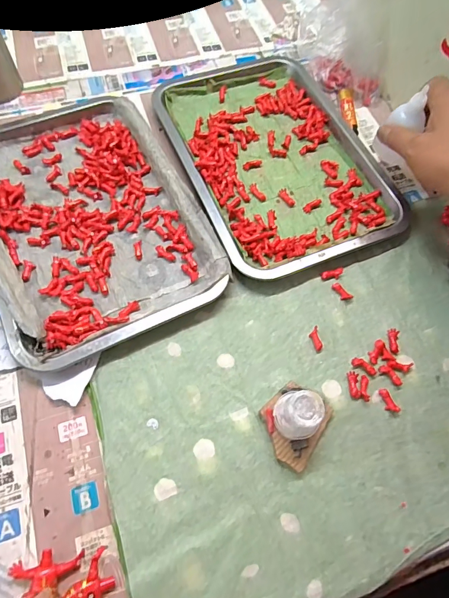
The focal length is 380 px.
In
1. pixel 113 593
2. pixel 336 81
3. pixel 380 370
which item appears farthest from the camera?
pixel 336 81

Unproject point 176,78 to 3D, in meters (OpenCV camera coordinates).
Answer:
(-0.065, -0.302, 0.522)

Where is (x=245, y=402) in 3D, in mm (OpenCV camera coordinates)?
(19, 93, 340)

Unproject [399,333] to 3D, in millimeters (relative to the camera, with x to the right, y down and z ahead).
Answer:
(170, 34, 371)

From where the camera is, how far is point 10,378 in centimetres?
34.2

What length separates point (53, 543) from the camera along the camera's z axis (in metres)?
0.29

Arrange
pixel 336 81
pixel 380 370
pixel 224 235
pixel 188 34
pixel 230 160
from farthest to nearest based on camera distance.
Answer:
pixel 188 34 → pixel 336 81 → pixel 230 160 → pixel 224 235 → pixel 380 370

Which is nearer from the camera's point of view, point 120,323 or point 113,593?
point 113,593

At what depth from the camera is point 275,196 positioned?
43.9 cm

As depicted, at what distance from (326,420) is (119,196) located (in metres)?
0.32

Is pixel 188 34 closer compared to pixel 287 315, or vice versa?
pixel 287 315

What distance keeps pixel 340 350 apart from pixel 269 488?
14.0cm

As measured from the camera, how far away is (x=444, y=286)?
0.40m

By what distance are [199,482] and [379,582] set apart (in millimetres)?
153

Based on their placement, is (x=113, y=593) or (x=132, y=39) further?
(x=132, y=39)

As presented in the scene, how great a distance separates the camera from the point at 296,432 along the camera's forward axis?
31.4 cm

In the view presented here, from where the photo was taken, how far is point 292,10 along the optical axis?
1.974ft

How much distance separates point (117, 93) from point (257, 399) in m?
0.43

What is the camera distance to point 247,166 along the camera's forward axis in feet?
1.49

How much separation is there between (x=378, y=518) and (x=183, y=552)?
0.16 meters

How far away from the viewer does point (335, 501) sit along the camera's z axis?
1.014ft

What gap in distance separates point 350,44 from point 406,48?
67 millimetres

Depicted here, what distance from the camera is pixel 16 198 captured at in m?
0.41
